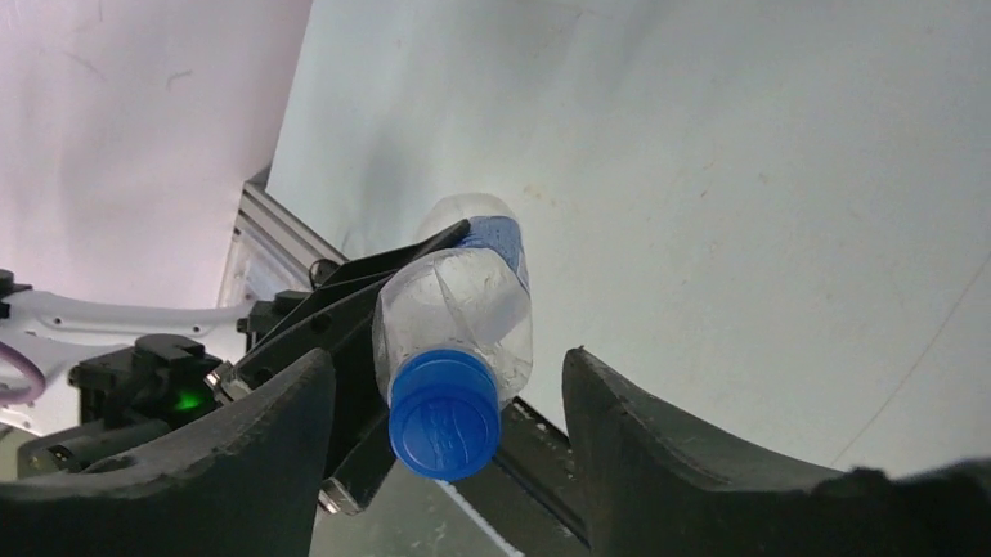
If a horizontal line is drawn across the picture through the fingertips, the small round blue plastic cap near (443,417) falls below it.
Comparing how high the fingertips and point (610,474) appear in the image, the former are higher.
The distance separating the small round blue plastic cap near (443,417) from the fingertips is 15 mm.
